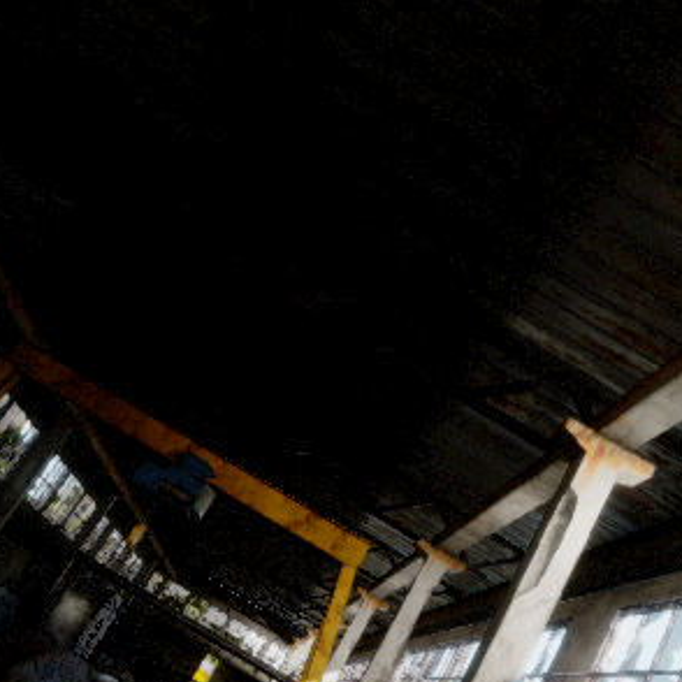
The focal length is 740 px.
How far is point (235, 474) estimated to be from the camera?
1662 centimetres

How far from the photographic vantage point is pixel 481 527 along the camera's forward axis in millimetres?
14022

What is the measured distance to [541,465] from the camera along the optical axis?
36.7 feet

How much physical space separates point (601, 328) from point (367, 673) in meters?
9.01

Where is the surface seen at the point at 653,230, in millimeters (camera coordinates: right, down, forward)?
(3561, -1131, 9041)

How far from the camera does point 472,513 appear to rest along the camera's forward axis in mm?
14387

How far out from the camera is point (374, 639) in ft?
129

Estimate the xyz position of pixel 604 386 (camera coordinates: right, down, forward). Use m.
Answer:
(4.07, 0.82, 11.69)

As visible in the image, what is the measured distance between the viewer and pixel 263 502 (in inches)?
646

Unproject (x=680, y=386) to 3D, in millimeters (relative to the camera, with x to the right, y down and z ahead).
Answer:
(3532, 552, 7887)

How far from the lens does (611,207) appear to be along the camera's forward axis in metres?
9.13

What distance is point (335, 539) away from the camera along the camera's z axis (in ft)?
53.3

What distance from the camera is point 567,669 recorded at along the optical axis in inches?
531
